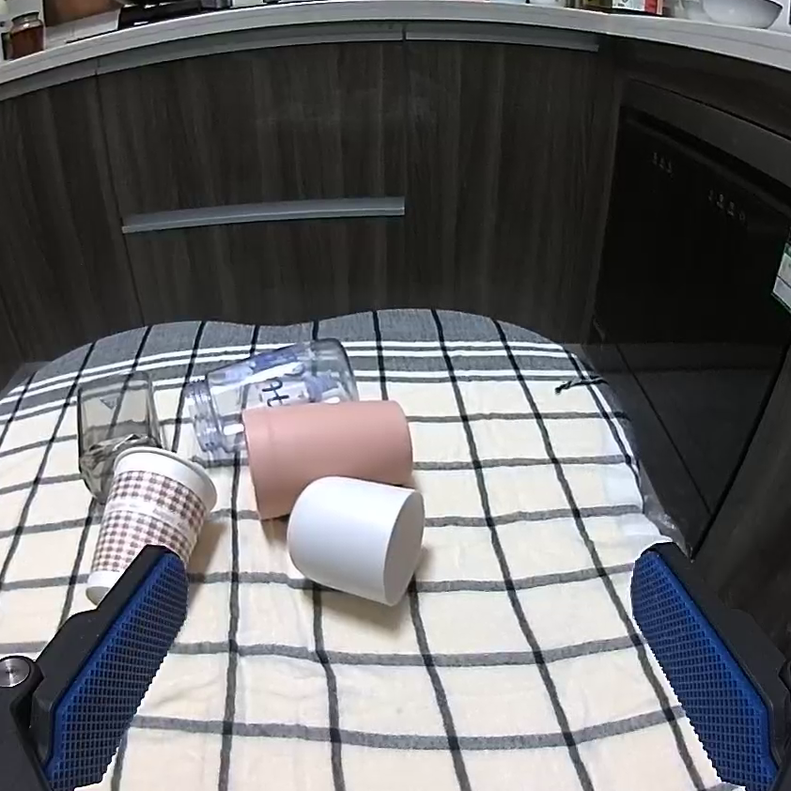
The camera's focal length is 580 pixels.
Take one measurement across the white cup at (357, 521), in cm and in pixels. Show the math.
Physical span ≈ 6.4 cm
Edges: (346, 593), (364, 480)
Span in the image = √((364 - 346)² + (593 - 480)²) = 114 px
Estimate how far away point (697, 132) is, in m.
0.670
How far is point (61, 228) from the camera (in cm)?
105.4
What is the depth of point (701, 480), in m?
0.744
